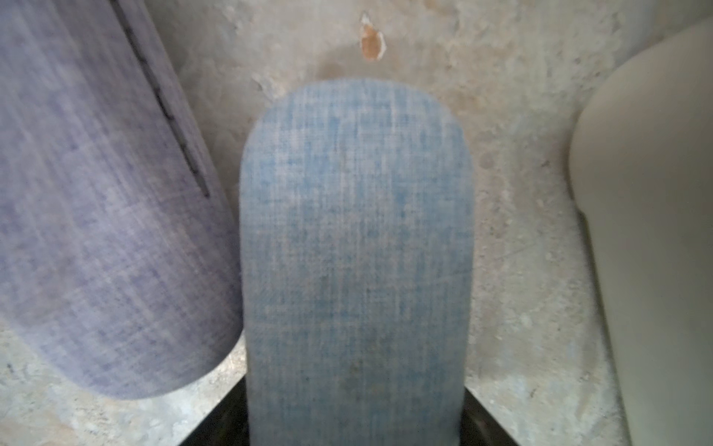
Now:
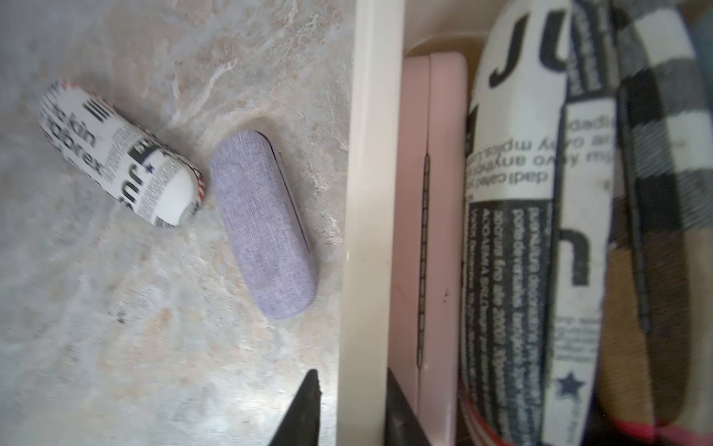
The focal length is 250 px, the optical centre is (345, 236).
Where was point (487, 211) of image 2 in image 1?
moved
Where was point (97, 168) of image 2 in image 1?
out of view
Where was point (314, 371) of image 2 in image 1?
moved
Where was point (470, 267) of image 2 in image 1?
moved
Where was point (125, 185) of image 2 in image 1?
out of view
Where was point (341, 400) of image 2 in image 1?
moved
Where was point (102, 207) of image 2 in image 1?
out of view
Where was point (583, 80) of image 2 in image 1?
out of view
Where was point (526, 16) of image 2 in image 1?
out of view
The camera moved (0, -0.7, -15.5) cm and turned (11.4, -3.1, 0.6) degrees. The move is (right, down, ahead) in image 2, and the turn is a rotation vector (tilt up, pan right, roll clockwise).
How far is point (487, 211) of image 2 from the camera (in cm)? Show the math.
Match in image 1: it moved, so can't triangulate
Estimated depth: about 8.8 cm
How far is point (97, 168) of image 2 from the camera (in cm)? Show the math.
Match in image 1: out of view, so can't triangulate
Estimated depth: about 22.2 cm
